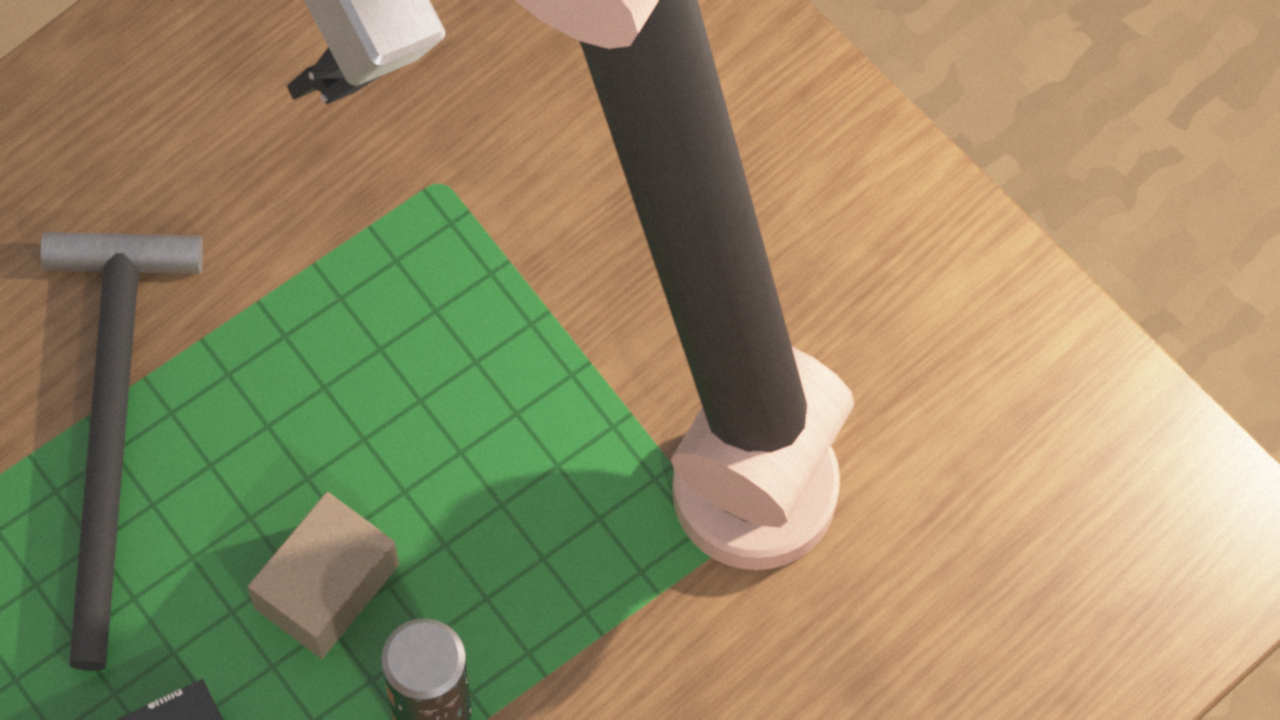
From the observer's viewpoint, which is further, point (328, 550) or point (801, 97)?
point (801, 97)

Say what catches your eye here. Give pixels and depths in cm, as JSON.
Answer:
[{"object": "box", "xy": [324, 575], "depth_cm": 224.6}]

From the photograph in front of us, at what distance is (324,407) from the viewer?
2.345 metres

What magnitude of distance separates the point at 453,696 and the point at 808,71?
0.564 metres

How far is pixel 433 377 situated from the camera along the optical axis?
235.4cm

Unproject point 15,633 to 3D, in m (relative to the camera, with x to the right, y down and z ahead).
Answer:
(-0.423, 0.185, 2.284)

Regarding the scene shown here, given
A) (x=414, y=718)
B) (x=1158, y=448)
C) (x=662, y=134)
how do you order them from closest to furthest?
1. (x=662, y=134)
2. (x=414, y=718)
3. (x=1158, y=448)

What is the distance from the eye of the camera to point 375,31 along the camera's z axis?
6.294ft

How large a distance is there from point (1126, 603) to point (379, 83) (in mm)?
649

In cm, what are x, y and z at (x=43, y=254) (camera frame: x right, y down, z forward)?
(-41.7, -7.4, 235.8)

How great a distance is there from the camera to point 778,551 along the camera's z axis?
2277mm

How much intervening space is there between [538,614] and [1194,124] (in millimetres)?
1281

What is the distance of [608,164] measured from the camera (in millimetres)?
2415

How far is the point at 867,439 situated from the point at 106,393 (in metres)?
0.526

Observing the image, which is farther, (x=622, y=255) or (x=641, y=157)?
(x=622, y=255)

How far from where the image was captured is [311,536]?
2.256 metres

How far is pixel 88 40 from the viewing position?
2445mm

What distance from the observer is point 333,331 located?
7.762ft
